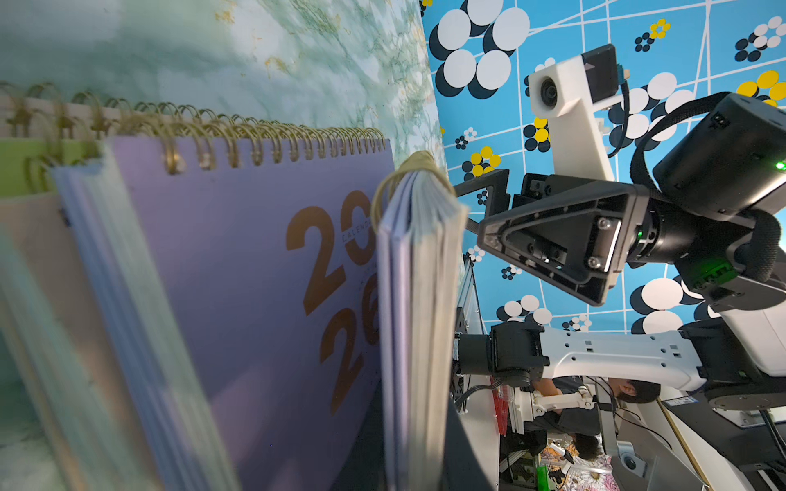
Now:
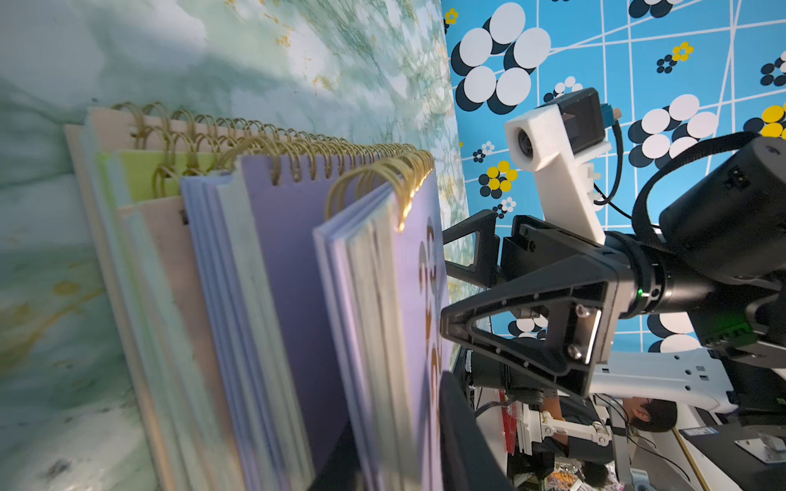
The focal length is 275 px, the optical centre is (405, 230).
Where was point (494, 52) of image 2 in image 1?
[472, 34]
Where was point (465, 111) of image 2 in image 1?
[445, 96]
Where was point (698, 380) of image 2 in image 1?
[672, 357]
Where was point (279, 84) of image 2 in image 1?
[222, 65]
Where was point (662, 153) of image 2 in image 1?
[642, 133]
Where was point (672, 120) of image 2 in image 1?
[650, 100]
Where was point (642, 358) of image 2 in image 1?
[623, 339]
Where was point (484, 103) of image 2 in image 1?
[465, 88]
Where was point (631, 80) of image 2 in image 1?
hidden
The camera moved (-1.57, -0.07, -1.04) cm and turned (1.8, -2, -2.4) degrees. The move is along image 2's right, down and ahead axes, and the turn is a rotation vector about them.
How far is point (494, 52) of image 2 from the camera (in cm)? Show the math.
Match in image 1: (472, 34)
Lens distortion: small, but non-square pixels can throw off triangulation
Depth ≈ 67.1 cm
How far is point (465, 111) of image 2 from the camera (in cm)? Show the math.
Match in image 1: (445, 96)
Lens distortion: small, but non-square pixels can throw off triangulation
Depth ≈ 72.1 cm
